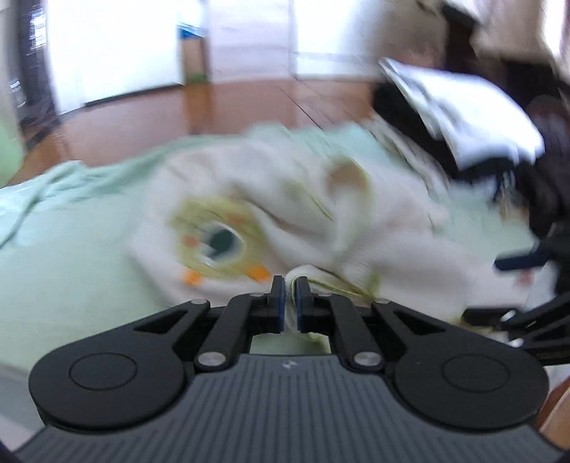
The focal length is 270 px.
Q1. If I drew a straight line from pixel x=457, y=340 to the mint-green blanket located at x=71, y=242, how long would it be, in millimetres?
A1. About 458 millimetres apart.

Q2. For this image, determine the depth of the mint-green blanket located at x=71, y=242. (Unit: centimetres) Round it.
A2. Roughly 31 centimetres from the viewpoint.

